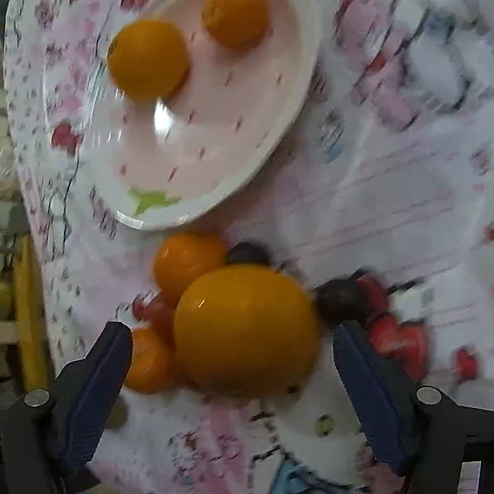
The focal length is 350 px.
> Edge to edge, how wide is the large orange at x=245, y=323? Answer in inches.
2.5 inches
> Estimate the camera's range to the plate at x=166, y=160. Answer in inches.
9.4 inches
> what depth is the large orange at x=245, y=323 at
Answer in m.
0.135 metres
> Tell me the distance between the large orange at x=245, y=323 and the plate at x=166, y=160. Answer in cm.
14.4 centimetres
